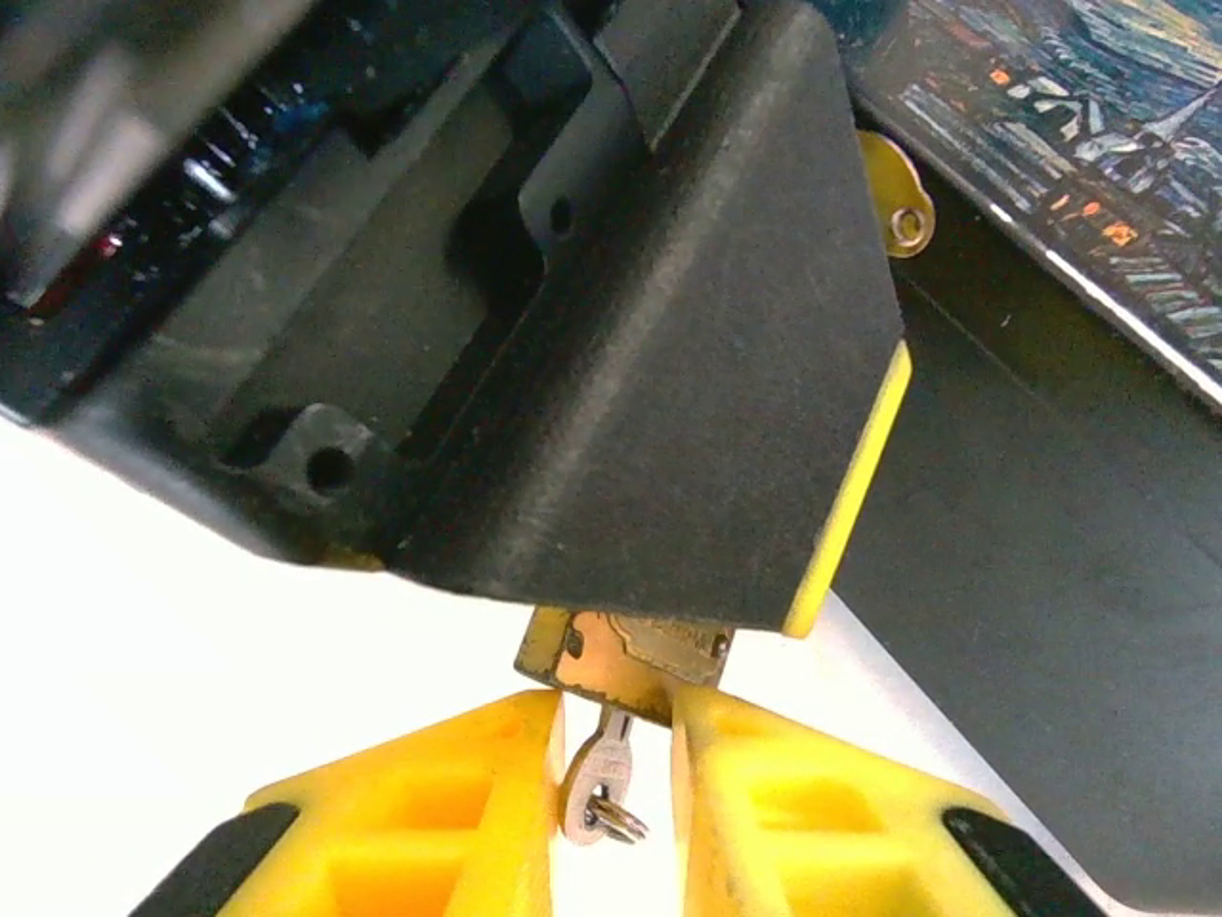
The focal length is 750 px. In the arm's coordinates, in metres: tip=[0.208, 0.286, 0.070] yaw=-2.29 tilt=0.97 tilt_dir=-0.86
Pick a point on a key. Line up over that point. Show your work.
Key: pixel (602, 784)
Where the gripper would land: (617, 727)
Offset right in the picture ≈ 0.000 m
Offset up in the picture ≈ -0.006 m
Picture right, in the arm's axes = (cos(yaw), sin(yaw)) = (cos(-2.29), sin(-2.29)) = (-0.659, -0.752)
Picture up, in the arm's axes = (-sin(yaw), cos(yaw)) = (0.752, -0.659)
Move = offset right × picture right + offset up × picture up = 0.000 × (-0.659, -0.752) + (-0.006) × (0.752, -0.659) = (-0.005, 0.004) m
New position = tip + move = (0.208, 0.286) + (-0.005, 0.004) = (0.203, 0.290) m
Distance to move = √((-0.005)² + 0.004²) = 0.006 m
Lined up already (within 0.02 m)? 0.006 < 0.02, so yes
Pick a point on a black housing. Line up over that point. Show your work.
Black housing: pixel (632, 344)
Where the gripper would land: (617, 727)
Offset right in the picture ≈ -0.010 m
Offset up in the picture ≈ 0.018 m
Picture right, in the arm's axes = (cos(yaw), sin(yaw)) = (cos(-2.29), sin(-2.29)) = (-0.659, -0.752)
Picture up, in the arm's axes = (-sin(yaw), cos(yaw)) = (0.752, -0.659)
Move = offset right × picture right + offset up × picture up = -0.010 × (-0.659, -0.752) + 0.018 × (0.752, -0.659) = (0.020, -0.004) m
New position = tip + move = (0.208, 0.286) + (0.020, -0.004) = (0.228, 0.282) m
Distance to move = √(0.020² + (-0.004)²) = 0.02040 m
Lined up already (within 0.02 m)? 0.02040 ≥ 0.02, so no
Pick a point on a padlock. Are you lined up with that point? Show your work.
Padlock: pixel (619, 660)
Where the gripper would land: (617, 727)
Offset right in the picture ≈ -0.002 m
Offset up in the picture ≈ 0.006 m
Picture right, in the arm's axes = (cos(yaw), sin(yaw)) = (cos(-2.29), sin(-2.29)) = (-0.659, -0.752)
Picture up, in the arm's axes = (-sin(yaw), cos(yaw)) = (0.752, -0.659)
Move = offset right × picture right + offset up × picture up = -0.002 × (-0.659, -0.752) + 0.006 × (0.752, -0.659) = (0.006, -0.002) m
New position = tip + move = (0.208, 0.286) + (0.006, -0.002) = (0.214, 0.284) m
Distance to move = √(0.006² + (-0.002)²) = 0.006 m
Lined up (within 0.02 m)? 0.006 < 0.02, so yes
